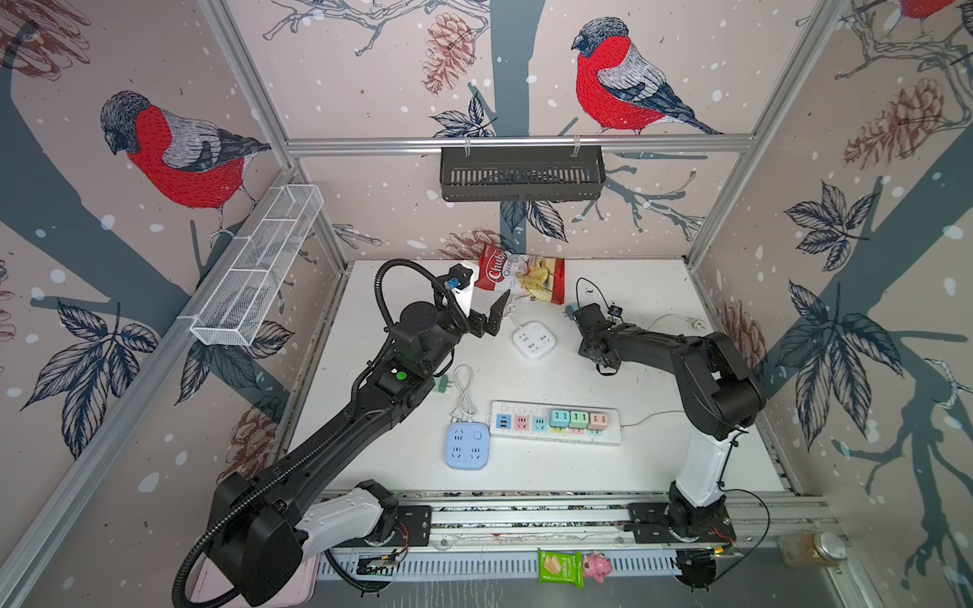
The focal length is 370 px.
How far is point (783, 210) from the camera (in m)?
0.843
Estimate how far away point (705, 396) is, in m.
0.509
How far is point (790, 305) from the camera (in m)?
0.825
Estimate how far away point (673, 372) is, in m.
0.545
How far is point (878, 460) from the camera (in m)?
0.654
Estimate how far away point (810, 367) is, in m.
0.786
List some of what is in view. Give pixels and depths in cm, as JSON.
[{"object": "pink charger plug", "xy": [598, 421], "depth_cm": 81.8}, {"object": "green charger plug", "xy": [578, 420], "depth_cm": 81.8}, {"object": "blue strip coiled cable", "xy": [467, 407], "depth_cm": 90.3}]
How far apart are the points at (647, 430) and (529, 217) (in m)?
0.683
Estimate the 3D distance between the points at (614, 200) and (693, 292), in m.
0.382
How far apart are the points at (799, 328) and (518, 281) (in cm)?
68.4
